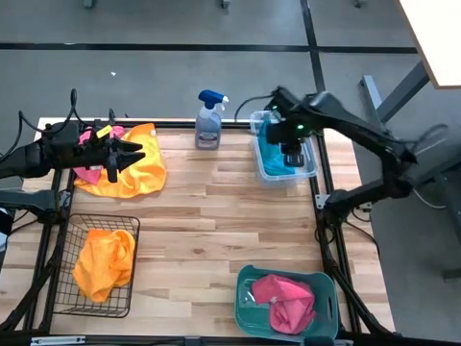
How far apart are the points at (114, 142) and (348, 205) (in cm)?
67.4
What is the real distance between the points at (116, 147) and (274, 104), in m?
0.422
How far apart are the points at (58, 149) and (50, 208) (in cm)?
32.1
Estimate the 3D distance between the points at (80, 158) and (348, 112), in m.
0.626
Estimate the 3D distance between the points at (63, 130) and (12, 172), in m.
0.172
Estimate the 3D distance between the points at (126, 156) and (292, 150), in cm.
46.3
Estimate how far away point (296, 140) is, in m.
0.848
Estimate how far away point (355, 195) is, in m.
0.822
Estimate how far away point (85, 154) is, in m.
0.717
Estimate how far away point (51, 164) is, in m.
0.678
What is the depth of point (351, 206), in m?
0.865
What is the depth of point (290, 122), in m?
0.831
